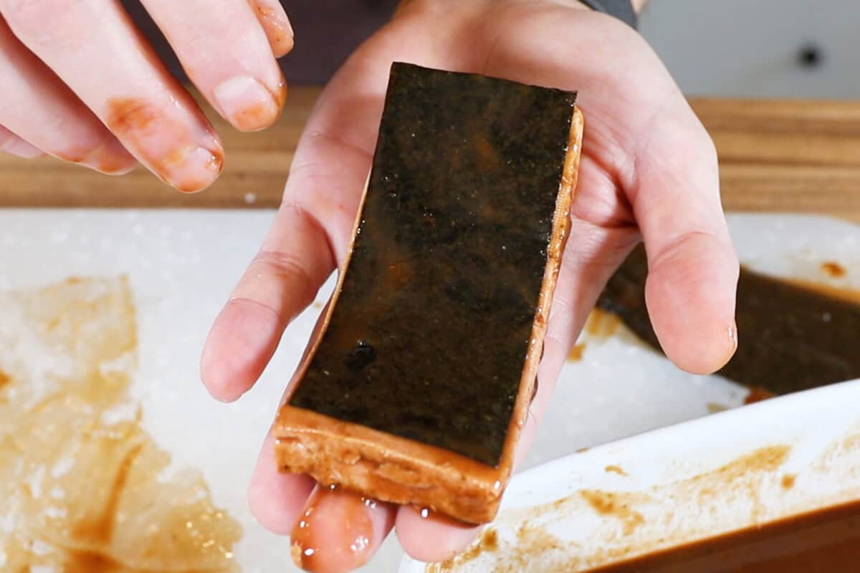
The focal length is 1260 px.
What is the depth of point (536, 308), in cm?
31.7
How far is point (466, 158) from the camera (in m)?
0.336
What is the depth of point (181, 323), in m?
0.423
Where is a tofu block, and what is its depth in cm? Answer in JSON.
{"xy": [439, 296], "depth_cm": 31.8}
